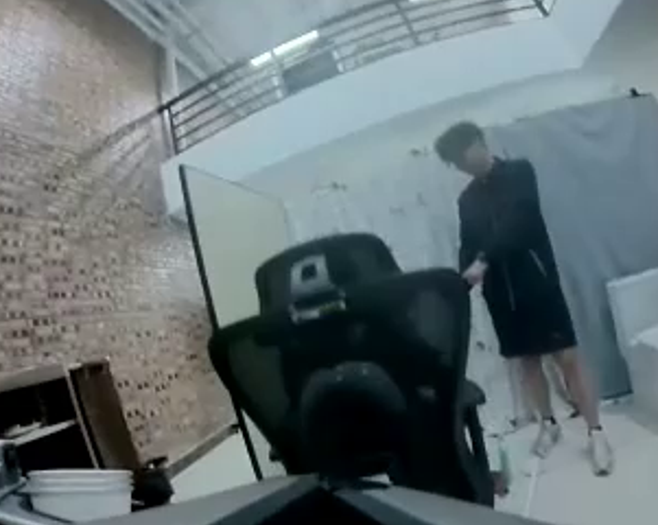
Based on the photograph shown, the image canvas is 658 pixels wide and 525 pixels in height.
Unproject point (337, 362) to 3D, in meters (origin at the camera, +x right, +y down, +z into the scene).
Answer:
(0.015, 0.163, 0.526)

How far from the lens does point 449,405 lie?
0.552 m

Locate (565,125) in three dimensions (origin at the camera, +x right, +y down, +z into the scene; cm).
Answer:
(137.7, -84.4, 168.7)

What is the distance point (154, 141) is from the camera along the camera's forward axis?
3438 millimetres

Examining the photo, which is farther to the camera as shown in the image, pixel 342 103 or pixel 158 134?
pixel 158 134

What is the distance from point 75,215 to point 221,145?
1572 mm

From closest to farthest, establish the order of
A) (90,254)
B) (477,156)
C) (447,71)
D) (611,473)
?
1. (611,473)
2. (477,156)
3. (90,254)
4. (447,71)

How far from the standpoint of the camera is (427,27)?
9.691 feet

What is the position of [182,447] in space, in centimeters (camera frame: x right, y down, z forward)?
(-126.8, 155.6, 240.0)

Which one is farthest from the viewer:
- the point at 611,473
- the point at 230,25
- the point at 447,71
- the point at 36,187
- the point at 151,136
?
the point at 230,25

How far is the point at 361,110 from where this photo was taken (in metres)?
2.835

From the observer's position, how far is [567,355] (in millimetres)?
1289

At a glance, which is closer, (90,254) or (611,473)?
(611,473)

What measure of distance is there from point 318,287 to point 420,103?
270.0cm

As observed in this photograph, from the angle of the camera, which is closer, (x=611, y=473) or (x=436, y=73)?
(x=611, y=473)

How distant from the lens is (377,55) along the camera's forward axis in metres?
3.108

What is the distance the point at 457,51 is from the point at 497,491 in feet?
10.609

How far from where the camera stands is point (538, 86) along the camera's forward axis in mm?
2468

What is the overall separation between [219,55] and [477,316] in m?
5.588

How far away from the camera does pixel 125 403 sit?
6.759 ft

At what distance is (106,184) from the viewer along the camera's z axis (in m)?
2.587

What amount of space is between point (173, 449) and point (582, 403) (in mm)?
2842

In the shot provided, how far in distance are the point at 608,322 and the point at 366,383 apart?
5.896ft
